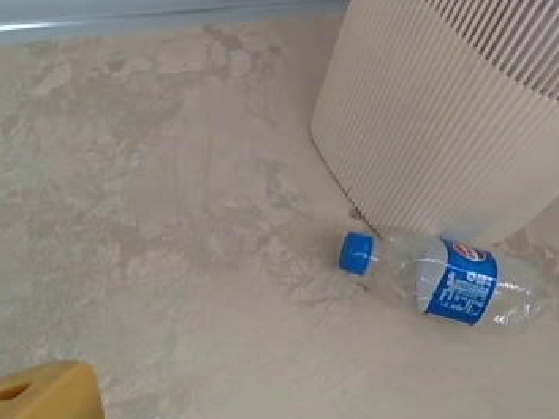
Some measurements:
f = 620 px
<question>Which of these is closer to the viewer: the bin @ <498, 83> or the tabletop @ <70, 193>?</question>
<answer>the bin</answer>
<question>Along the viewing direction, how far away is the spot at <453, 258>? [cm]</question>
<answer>45.5 cm</answer>
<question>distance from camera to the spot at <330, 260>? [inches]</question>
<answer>19.5 in</answer>
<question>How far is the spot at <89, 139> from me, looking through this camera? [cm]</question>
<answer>50.4 cm</answer>
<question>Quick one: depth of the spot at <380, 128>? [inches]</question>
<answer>18.6 in</answer>
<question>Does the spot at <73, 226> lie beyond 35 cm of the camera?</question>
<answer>yes</answer>
